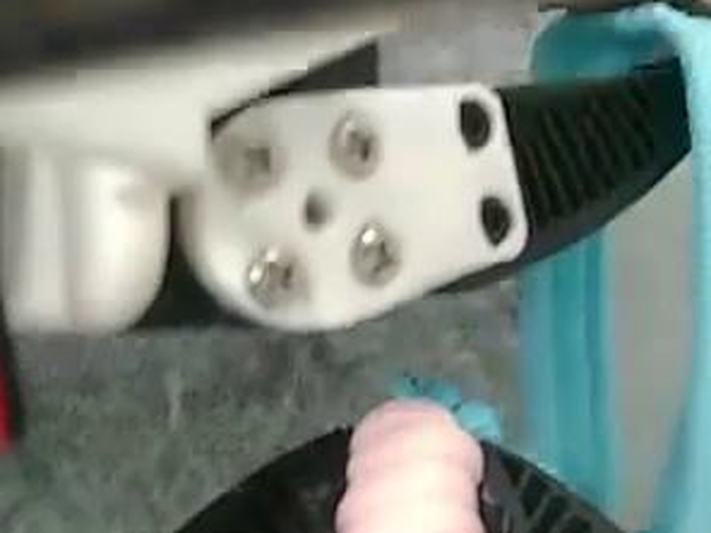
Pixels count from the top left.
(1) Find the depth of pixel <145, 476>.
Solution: About 242 millimeters from the camera.
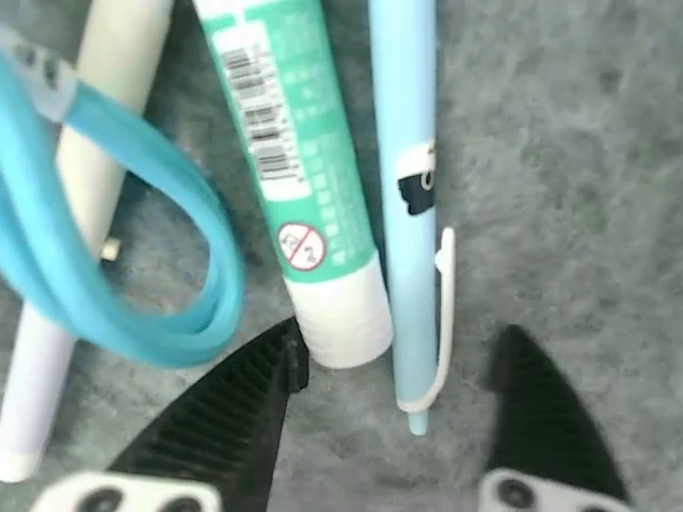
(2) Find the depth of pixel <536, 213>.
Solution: About 111 millimeters from the camera.
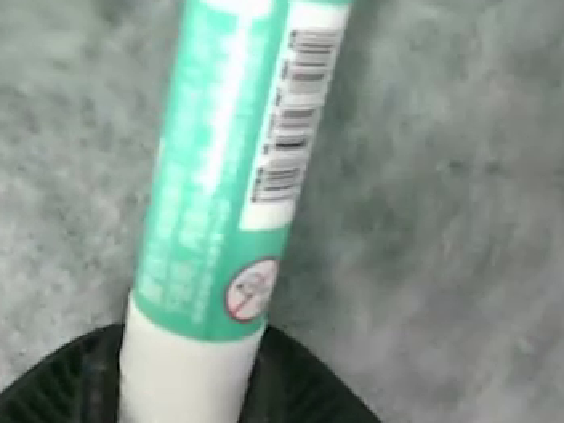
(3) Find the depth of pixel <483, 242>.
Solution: About 121 millimeters from the camera.
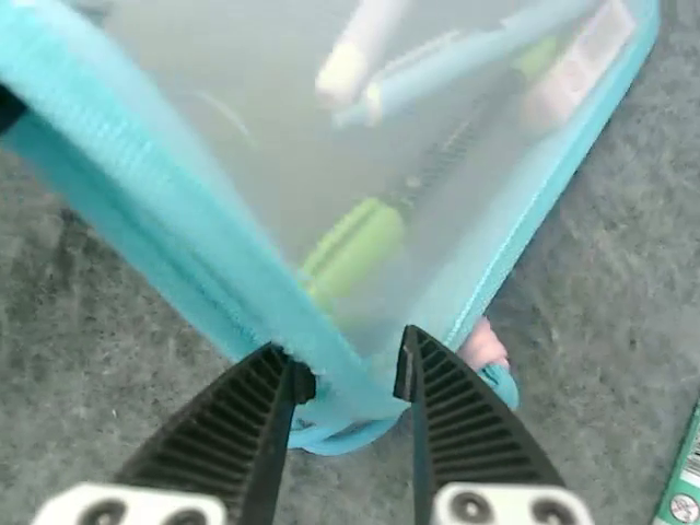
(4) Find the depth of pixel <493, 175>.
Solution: About 187 millimeters from the camera.
